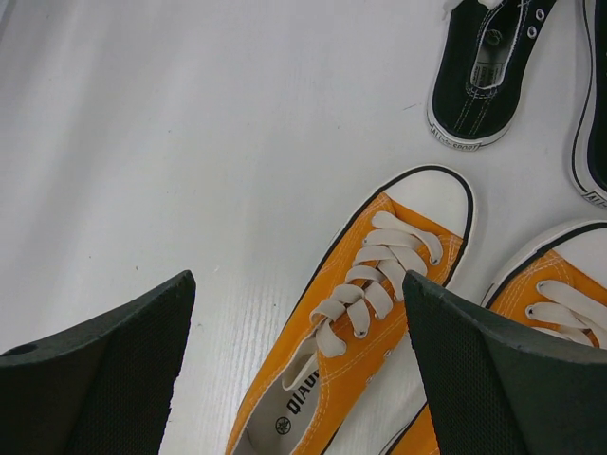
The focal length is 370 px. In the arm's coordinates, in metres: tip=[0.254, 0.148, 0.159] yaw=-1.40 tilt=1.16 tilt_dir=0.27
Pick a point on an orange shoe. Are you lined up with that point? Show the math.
Orange shoe: at (346, 324)
Where the gripper would land, going straight down: (328, 299)
Offset right in the image: about 0.010 m
Offset up in the image: about -0.015 m
Image right, in the arm's axes = (cos(yaw), sin(yaw)) = (cos(-1.40), sin(-1.40)) = (0.170, -0.985)
Image up, in the arm's axes = (-sin(yaw), cos(yaw)) = (0.985, 0.170)
Move = offset right * image right + offset up * image up = 0.010 * (0.170, -0.985) + (-0.015) * (0.985, 0.170) = (-0.013, -0.012) m
New position = tip + move = (0.254, 0.148) + (-0.013, -0.012) = (0.241, 0.136) m
Length of the move = sqrt((-0.013)^2 + (-0.012)^2) = 0.018 m
Lined up (within 0.02 m)? 0.018 < 0.02, so yes
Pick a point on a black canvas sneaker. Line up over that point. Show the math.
Black canvas sneaker: at (491, 37)
Where the gripper would land, going straight down: (328, 299)
Offset right in the image: about 0.125 m
Offset up in the image: about 0.190 m
Image right, in the arm's axes = (cos(yaw), sin(yaw)) = (cos(-1.40), sin(-1.40)) = (0.170, -0.985)
Image up, in the arm's axes = (-sin(yaw), cos(yaw)) = (0.985, 0.170)
Move = offset right * image right + offset up * image up = 0.125 * (0.170, -0.985) + 0.190 * (0.985, 0.170) = (0.208, -0.091) m
New position = tip + move = (0.254, 0.148) + (0.208, -0.091) = (0.462, 0.057) m
Length of the move = sqrt(0.208^2 + (-0.091)^2) = 0.227 m
Lined up to begin with (within 0.02 m)? 0.227 >= 0.02, so no
